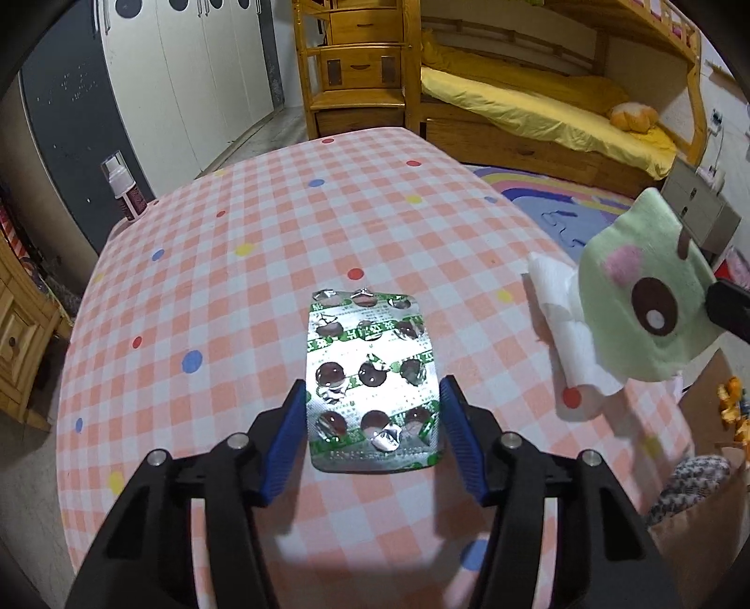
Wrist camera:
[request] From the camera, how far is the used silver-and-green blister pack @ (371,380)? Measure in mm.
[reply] 118 millimeters
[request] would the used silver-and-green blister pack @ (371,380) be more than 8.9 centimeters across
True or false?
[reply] False
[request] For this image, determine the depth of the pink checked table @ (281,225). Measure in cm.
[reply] 20.9 centimeters
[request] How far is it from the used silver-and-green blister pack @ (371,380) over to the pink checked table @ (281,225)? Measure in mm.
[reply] 150 millimeters
